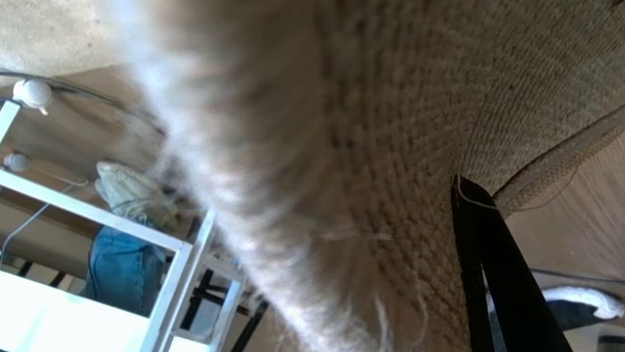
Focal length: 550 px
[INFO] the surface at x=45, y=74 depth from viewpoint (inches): 32.7
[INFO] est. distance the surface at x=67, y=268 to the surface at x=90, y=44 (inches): 57.3
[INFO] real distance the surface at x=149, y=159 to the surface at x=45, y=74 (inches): 11.9
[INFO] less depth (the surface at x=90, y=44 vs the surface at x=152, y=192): surface at x=90, y=44
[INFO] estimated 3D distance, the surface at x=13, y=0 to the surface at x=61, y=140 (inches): 22.1
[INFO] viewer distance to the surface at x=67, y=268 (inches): 76.3
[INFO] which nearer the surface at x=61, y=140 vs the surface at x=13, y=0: surface at x=13, y=0
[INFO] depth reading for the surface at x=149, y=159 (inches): 43.4
